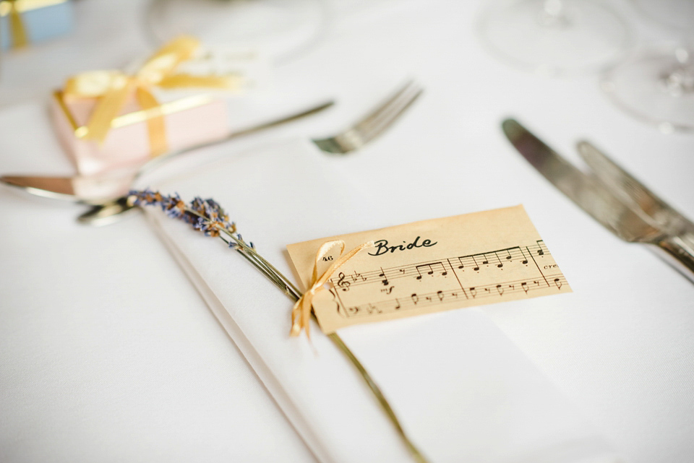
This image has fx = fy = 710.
Say the depth of the cream paper ribbon @ (320, 283).

210 mm

Say the depth of the gold ribbon on pink box @ (142, 89).

270 mm

Say the depth of the dried lavender sprig @ (212, 227).

229 mm

Say the depth of the pink gift box @ (134, 129).

264 mm

